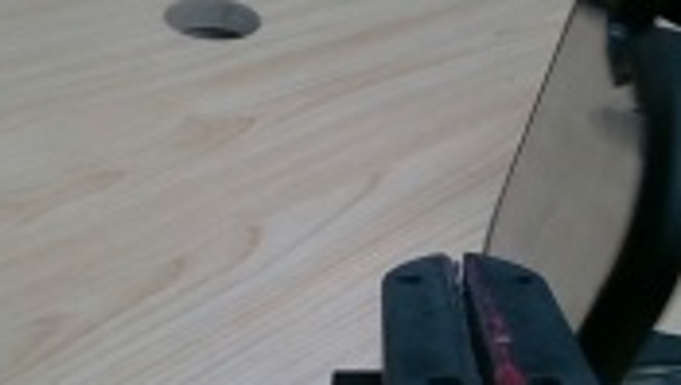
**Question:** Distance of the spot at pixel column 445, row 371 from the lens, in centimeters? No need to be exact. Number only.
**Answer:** 8

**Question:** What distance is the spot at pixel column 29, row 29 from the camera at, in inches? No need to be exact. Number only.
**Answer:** 17

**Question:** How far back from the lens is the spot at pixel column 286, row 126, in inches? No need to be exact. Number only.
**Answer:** 15

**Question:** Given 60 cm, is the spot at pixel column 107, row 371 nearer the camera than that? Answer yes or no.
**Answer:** yes

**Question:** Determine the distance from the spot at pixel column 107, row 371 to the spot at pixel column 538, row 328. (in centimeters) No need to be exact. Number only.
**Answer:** 19

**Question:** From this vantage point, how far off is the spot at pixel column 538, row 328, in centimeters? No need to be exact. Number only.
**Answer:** 9

